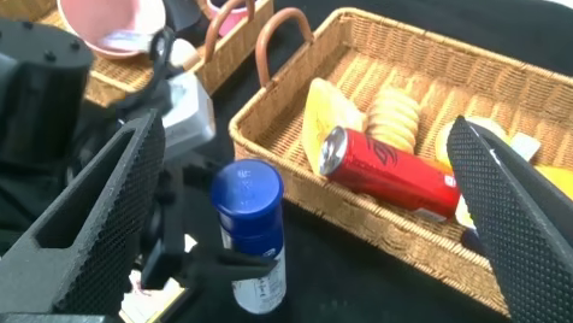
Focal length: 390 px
### What's the as-the-crow-flies distance from the ridged bread roll at pixel (394, 117) to the red can at pixel (390, 171)?
approximately 0.121 meters

### What's the as-the-crow-flies distance from point (501, 57) to point (518, 139)?
approximately 0.120 meters

### What's the as-the-crow-flies distance from point (444, 197) to point (498, 316)?
approximately 0.122 meters

### What's the as-the-crow-flies distance from point (466, 5) to point (352, 46)?
approximately 0.250 meters

### What is the depth value of point (466, 5)?
approximately 0.693 meters

### Estimate depth: the ridged bread roll at pixel (394, 117).
approximately 0.477 meters

